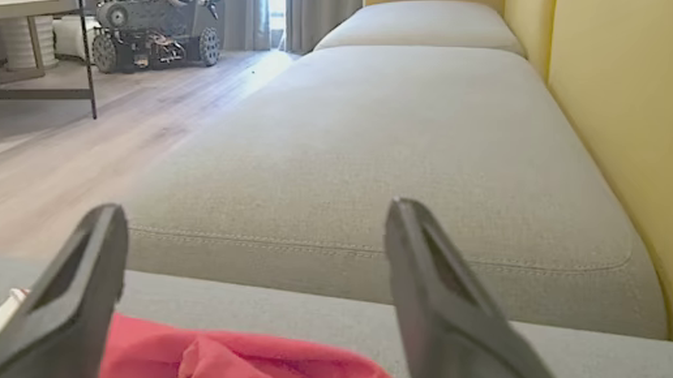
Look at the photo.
foreground pick, the point at (31,158) vs the point at (488,90):
The point at (488,90).
the point at (478,106) observed depth:
981 mm.
camera depth of the point at (629,129):
781 mm.
less depth (the point at (467,87) vs the point at (18,335)):
The point at (18,335).
the point at (630,107) camera depth:
793 mm.
true distance the point at (31,158) to the point at (629,129):
1696 mm.
the point at (18,335) → the point at (488,90) length:
1074 mm.
measured distance the point at (467,87) to the point at (478,106):
133 mm.
